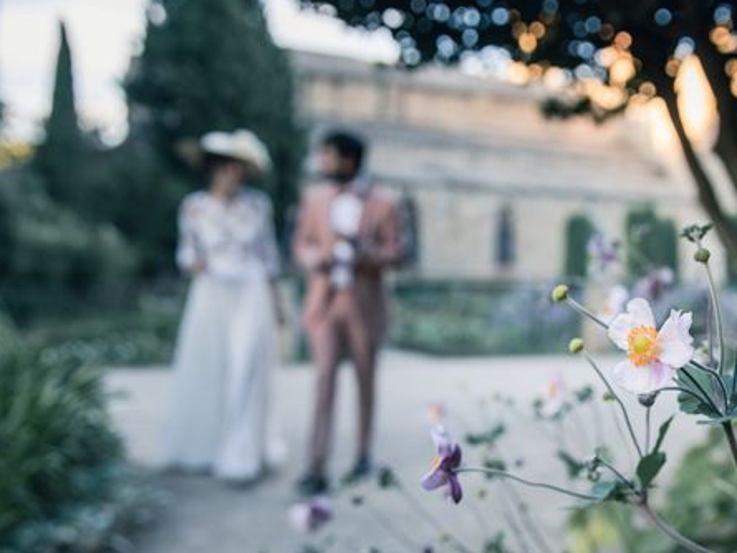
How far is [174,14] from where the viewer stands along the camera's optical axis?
17.8m

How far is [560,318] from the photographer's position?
44.7ft

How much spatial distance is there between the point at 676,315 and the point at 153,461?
5000mm

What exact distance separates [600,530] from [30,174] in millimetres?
18610

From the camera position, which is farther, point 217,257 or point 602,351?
point 602,351

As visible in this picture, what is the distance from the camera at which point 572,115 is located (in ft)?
11.8

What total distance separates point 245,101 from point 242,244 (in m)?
12.8

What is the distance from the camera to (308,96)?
30826 millimetres

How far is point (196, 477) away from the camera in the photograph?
4865 mm

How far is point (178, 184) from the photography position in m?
17.0

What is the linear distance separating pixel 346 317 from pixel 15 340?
2.12 m

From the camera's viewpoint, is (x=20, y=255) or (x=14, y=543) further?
(x=20, y=255)

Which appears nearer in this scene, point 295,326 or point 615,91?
point 615,91

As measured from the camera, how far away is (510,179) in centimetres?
3071

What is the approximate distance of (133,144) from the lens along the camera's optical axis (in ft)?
62.0

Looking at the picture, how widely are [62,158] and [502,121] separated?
19825 millimetres

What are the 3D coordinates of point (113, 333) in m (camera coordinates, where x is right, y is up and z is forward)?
(-4.21, -0.95, 13.46)

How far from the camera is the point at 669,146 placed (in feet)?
115

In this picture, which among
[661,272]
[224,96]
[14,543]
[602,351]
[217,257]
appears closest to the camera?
[661,272]

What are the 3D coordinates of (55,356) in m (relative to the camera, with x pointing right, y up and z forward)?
(-1.96, -0.51, 5.11)

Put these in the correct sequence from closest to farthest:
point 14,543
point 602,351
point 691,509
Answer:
point 691,509 < point 14,543 < point 602,351

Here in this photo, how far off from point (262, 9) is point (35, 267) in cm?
748

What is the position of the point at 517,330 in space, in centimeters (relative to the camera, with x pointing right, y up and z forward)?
(275, -100, 1482)
